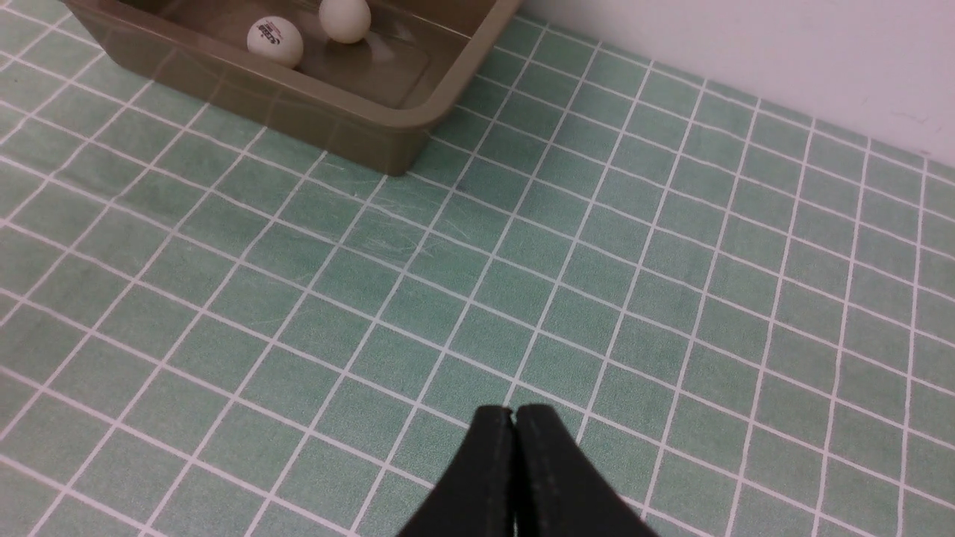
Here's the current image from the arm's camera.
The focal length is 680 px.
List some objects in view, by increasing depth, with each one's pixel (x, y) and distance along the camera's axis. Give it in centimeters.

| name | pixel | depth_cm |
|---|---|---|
| brown tray | [252, 80] | 43.5 |
| white printed ball | [275, 39] | 49.1 |

